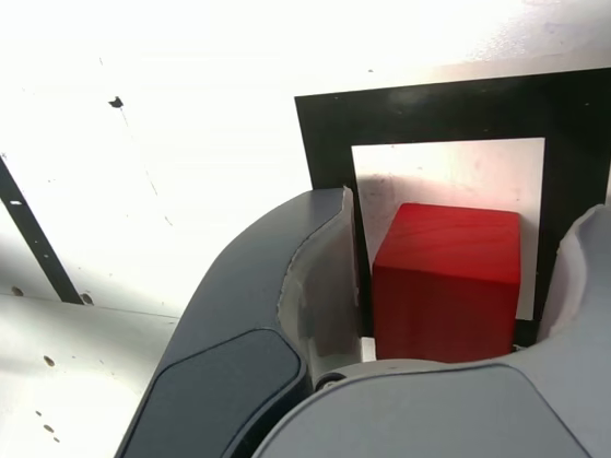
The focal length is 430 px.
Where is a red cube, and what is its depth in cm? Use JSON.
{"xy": [445, 280], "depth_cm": 11.6}
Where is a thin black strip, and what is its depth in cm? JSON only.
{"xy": [67, 289], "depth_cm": 25.4}
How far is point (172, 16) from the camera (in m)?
0.15
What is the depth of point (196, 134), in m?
0.17
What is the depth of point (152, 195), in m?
0.19
